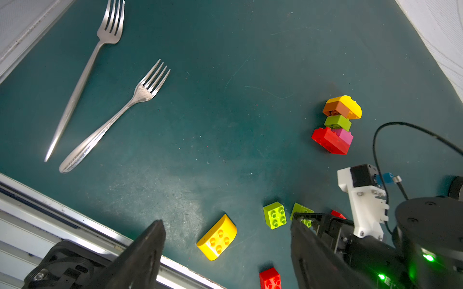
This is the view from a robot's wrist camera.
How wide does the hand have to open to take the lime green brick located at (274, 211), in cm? The true width of the lime green brick located at (274, 211) is 3.5 centimetres.
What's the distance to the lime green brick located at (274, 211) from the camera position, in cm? The camera sees the lime green brick located at (274, 211) at a depth of 28.0 centimetres.
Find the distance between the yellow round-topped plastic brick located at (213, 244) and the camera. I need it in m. Looking through the camera, the yellow round-topped plastic brick located at (213, 244) is about 0.248 metres away.
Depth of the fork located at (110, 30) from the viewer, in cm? From the viewpoint of this photo, the fork located at (110, 30) is 23.0 centimetres away.
